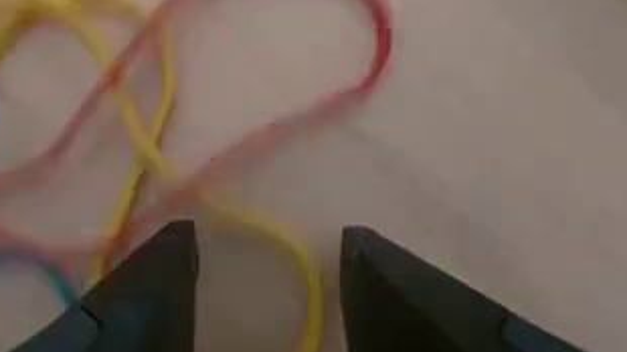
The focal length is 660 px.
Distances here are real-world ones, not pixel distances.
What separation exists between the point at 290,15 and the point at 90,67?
0.125ft

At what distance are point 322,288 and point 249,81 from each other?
1.50 inches

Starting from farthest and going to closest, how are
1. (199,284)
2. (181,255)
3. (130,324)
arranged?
(199,284) → (181,255) → (130,324)

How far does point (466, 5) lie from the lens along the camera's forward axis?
0.13 meters

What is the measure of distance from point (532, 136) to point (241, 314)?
60mm

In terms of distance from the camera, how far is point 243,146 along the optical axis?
0.12 m

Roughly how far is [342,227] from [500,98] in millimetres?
37

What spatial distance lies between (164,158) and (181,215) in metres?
0.01

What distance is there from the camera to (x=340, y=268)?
0.11 meters

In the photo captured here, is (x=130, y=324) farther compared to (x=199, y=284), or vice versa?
(x=199, y=284)

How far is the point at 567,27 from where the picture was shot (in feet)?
0.42

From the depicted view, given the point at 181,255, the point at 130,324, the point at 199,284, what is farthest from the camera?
the point at 199,284

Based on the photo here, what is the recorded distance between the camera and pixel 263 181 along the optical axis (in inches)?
4.53

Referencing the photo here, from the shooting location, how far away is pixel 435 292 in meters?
0.09

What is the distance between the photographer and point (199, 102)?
115 mm

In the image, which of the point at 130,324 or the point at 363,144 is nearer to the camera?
the point at 130,324

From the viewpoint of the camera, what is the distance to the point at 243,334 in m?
0.11

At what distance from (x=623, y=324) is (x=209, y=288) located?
2.75 inches

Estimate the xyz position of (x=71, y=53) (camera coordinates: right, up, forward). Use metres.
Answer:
(-0.044, 0.022, 0.113)

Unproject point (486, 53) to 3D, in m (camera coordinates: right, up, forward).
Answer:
(0.031, 0.023, 0.125)

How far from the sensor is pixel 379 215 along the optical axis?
11.7cm

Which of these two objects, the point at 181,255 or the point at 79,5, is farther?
the point at 79,5

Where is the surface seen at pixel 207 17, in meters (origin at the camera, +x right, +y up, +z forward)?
(-0.020, 0.029, 0.118)
